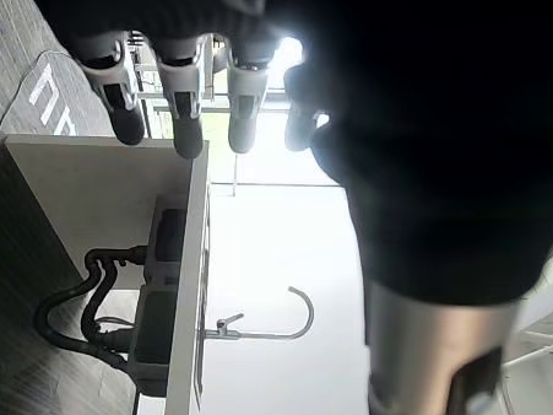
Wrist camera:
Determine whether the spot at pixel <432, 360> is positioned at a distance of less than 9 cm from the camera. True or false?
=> True
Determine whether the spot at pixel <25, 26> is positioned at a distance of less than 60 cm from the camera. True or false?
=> False
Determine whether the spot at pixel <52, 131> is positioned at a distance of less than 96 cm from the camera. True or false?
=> False
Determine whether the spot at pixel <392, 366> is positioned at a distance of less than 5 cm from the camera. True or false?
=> False
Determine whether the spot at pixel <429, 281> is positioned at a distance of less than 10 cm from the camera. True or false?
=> True
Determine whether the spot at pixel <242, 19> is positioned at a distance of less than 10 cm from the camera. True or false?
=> True
